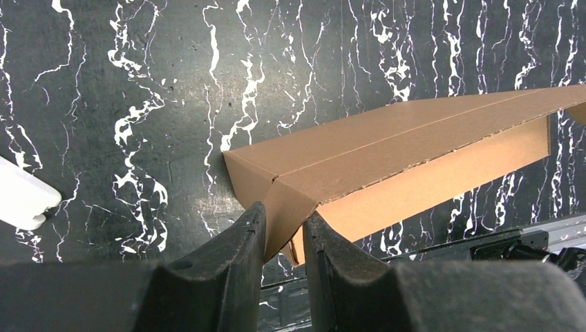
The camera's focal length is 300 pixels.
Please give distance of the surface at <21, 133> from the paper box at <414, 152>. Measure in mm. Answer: ~339 millimeters
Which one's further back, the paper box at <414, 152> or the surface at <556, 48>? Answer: The surface at <556, 48>
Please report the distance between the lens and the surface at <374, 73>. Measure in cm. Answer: ~40.3 centimeters
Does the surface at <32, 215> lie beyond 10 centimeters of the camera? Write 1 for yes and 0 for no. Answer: 1
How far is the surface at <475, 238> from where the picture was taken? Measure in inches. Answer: ~20.3 inches
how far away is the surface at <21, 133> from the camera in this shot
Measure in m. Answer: ~0.277 meters
